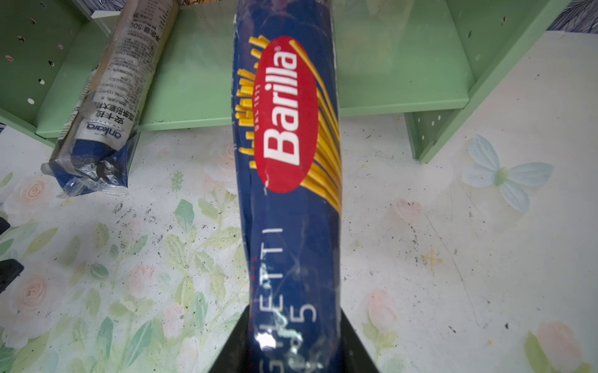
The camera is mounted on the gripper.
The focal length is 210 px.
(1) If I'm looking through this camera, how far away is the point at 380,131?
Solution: 34.0cm
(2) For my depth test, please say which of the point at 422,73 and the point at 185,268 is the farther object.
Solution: The point at 185,268
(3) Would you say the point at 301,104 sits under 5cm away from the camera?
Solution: No
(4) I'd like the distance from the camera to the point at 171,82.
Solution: 25.1cm
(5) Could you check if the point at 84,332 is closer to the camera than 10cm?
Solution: No
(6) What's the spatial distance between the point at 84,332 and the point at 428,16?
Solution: 58.3cm
